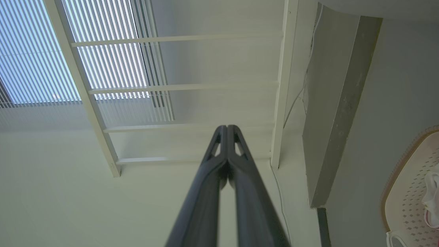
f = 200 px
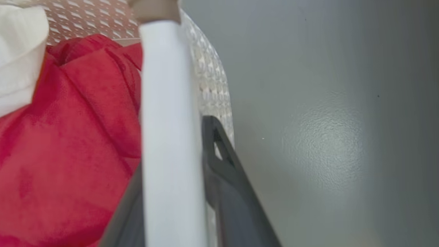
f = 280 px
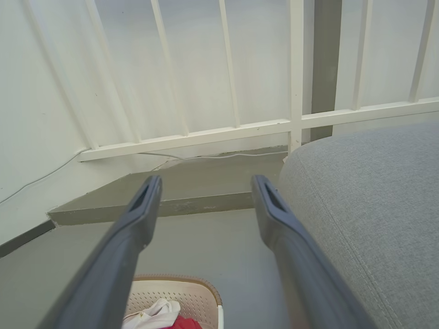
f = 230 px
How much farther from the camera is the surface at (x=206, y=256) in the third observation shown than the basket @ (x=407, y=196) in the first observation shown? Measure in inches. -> 10.4
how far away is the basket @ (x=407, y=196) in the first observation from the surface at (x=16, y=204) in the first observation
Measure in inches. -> 65.9
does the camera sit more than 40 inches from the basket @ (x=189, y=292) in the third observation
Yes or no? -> No.
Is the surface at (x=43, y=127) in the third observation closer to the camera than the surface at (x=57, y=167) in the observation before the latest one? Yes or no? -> No.
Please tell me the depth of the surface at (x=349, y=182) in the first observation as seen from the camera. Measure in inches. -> 30.2
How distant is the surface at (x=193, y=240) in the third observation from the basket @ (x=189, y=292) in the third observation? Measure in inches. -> 10.4
